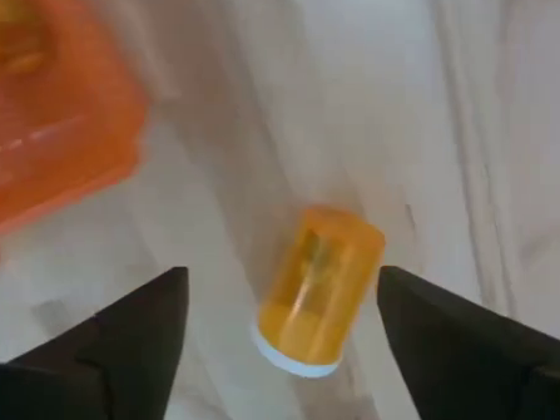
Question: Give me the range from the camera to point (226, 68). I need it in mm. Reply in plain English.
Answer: The range from the camera to point (226, 68) is 176 millimetres.

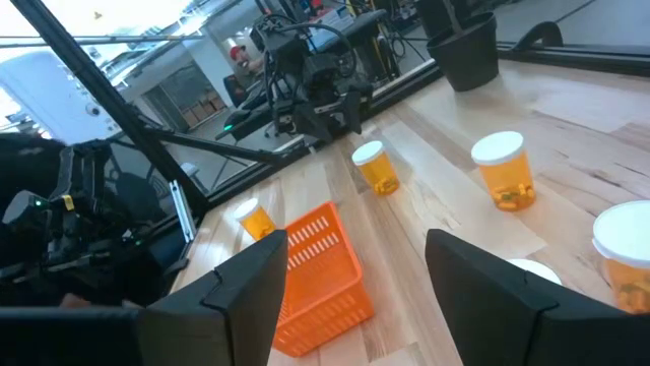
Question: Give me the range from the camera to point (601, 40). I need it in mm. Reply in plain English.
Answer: The range from the camera to point (601, 40) is 2159 millimetres.

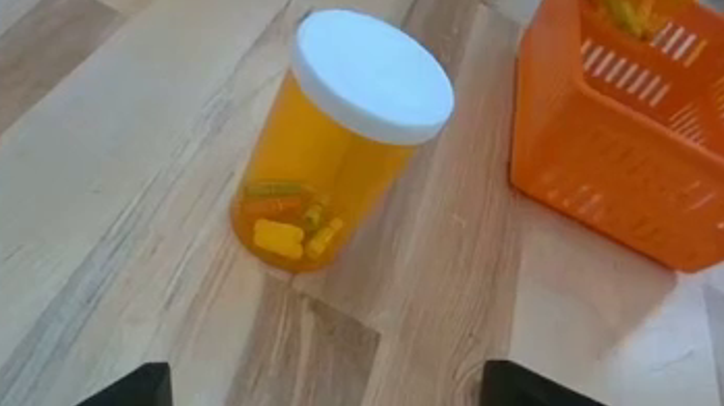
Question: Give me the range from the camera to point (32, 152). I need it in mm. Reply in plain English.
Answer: The range from the camera to point (32, 152) is 195 millimetres.

